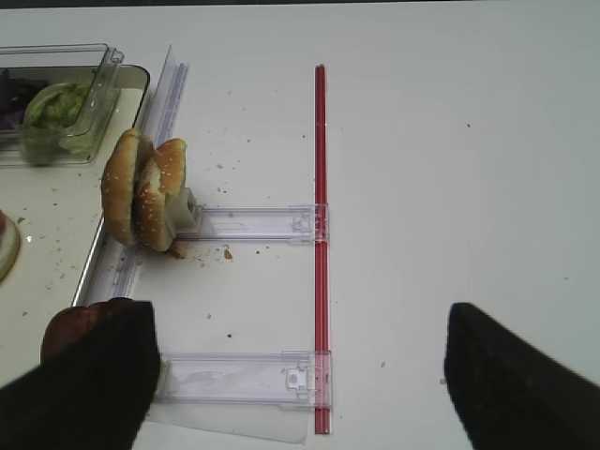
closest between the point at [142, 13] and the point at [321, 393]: point at [321, 393]
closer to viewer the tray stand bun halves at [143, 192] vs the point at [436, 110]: tray stand bun halves at [143, 192]
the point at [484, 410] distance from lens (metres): 0.098
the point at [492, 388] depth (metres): 0.094
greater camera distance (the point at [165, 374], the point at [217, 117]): point at [217, 117]
